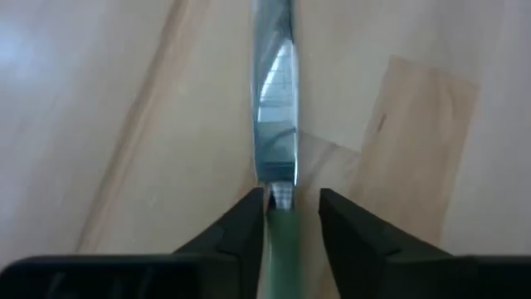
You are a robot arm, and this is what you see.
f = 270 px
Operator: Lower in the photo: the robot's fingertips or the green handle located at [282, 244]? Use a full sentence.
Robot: In the photo, the green handle located at [282, 244] appears lower than the robot's fingertips.
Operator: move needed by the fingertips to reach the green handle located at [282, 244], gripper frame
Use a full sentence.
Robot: The TCP reaches the green handle located at [282, 244] after a tool-frame translation of 0.4 centimeters left, 1.4 centimeters down and 1.1 centimeters back.
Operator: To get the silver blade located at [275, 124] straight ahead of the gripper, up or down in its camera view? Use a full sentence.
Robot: To point straight at the silver blade located at [275, 124], the robot's hand shifts in its camera picture up.
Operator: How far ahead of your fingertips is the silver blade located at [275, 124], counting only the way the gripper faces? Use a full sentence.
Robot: In the pointing direction, the distance still to close between the jaws and the silver blade located at [275, 124] is 0.8 centimeters.
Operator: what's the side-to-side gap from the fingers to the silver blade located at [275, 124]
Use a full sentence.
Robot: Taken left-right from the claw, the silver blade located at [275, 124] is located 0.7 centimeters left.
